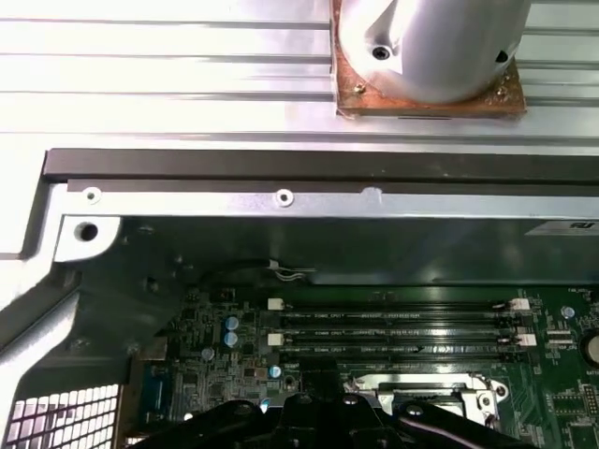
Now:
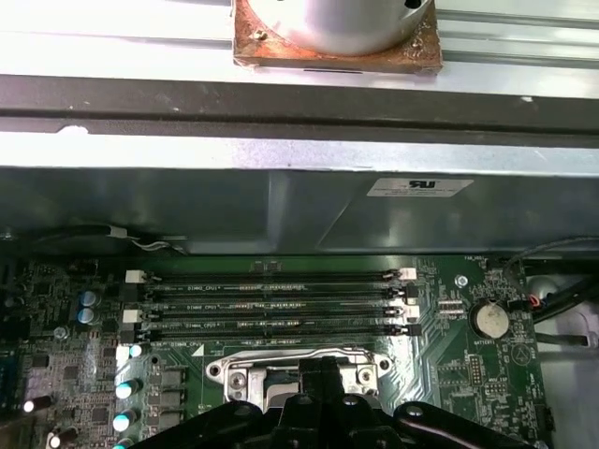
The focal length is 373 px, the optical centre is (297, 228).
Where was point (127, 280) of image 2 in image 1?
[270, 307]
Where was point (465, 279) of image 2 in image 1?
[572, 310]
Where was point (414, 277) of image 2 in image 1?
[527, 307]
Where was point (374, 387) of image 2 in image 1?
[494, 412]
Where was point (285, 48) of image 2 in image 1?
[382, 99]
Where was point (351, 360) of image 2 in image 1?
[469, 386]
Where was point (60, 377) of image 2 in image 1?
[207, 393]
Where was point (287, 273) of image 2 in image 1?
[404, 303]
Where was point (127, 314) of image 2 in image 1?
[271, 338]
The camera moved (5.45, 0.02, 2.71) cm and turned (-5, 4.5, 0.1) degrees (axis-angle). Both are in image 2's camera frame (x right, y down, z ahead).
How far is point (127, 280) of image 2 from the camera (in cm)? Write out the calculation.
In image 1: (270, 307)
Lens distortion: small
Without the rotation = (270, 307) rotated by (5, -4.5, -0.1) degrees = (241, 274)
Shift in x = 241 - 127 = 114 px
Pixels from centre = 241 - 297 = -56 px
Depth = (focal length * move right - pixels from centre * move ahead) / shift = (373 * 5.45 - (-56) * 2.71) / 114 = (2032.85 - (-151.76)) / 114 = 2184.61 / 114 = 19.2 cm
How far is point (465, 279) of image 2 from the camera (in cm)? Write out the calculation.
In image 1: (572, 310)
Lens distortion: small
Without the rotation = (572, 310) rotated by (5, -4.5, -0.1) degrees = (526, 273)
Shift in x = 526 - 465 = 61 px
Pixels from centre = 526 - 297 = 229 px
Depth = (focal length * move right - pixels from centre * move ahead) / shift = (373 * 5.45 - 229 * 2.71) / 61 = (2032.85 - 620.59) / 61 = 1412.26 / 61 = 23.2 cm
